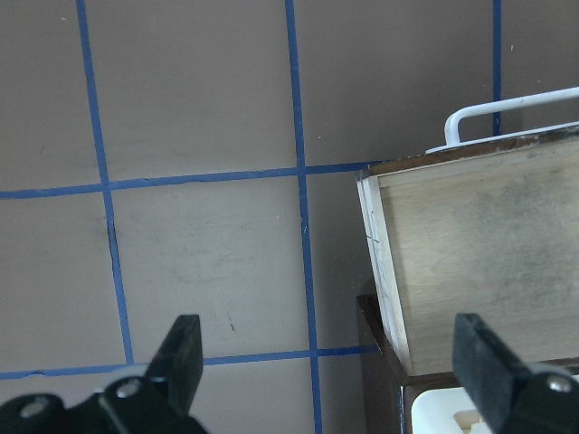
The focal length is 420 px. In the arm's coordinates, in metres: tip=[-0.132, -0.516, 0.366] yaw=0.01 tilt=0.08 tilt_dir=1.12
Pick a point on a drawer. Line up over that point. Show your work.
Drawer: at (479, 252)
Spot straight below the gripper: (303, 206)
Gap right in the image ~ 0.167 m
Gap up in the image ~ -0.034 m
Image right, in the arm's axes = (cos(yaw), sin(yaw)) = (cos(0.01), sin(0.01)) = (1.000, 0.010)
Image up, in the arm's axes = (-sin(yaw), cos(yaw)) = (-0.010, 1.000)
Move = gap right * image right + gap up * image up = 0.167 * (1.000, 0.010) + (-0.034) * (-0.010, 1.000) = (0.167, -0.032) m
Target = tip + move = (-0.132, -0.516) + (0.167, -0.032) = (0.035, -0.548) m
Length of the move = sqrt(0.167**2 + (-0.032)**2) = 0.170 m
Lined up already (within 0.02 m)? 0.170 >= 0.02, so no
